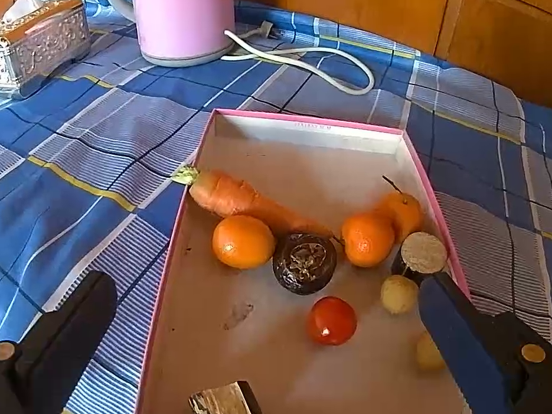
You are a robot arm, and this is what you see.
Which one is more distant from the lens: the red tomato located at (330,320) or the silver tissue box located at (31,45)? The silver tissue box
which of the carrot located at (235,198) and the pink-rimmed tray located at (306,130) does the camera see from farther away The pink-rimmed tray
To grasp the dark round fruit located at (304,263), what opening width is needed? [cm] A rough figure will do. ~4 cm
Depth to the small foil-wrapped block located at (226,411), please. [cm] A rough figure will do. ~14 cm
